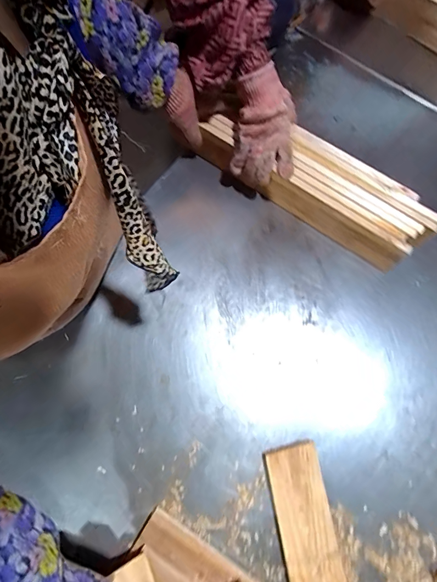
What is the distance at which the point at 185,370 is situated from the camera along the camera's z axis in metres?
0.574

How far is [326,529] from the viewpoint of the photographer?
0.490 meters

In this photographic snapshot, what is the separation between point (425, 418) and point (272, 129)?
0.534 m

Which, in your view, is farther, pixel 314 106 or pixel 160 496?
pixel 314 106

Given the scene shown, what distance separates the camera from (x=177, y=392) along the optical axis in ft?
1.852

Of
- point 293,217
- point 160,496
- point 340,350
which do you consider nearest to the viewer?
point 160,496

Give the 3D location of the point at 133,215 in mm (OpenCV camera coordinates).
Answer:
(-75, -66, 300)

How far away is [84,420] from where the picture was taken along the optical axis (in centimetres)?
54.4

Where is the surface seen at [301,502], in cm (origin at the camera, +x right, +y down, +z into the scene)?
(12.2, 31.3, 50.2)

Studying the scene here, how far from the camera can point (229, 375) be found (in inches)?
22.61

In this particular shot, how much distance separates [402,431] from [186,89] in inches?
25.87

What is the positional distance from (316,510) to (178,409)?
0.830ft

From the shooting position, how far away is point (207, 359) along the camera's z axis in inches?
22.89

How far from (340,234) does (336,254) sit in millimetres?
38

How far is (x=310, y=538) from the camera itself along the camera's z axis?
1.606 ft

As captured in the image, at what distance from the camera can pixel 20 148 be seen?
220 millimetres

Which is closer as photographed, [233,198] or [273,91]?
[273,91]

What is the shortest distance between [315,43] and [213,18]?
0.383m

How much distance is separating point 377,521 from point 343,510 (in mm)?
50

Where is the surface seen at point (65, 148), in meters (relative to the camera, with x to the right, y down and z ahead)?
(-0.099, -0.092, 0.219)

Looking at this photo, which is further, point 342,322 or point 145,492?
point 342,322

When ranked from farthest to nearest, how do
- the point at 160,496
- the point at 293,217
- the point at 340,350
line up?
the point at 293,217 > the point at 340,350 > the point at 160,496

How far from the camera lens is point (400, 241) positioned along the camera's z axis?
547mm
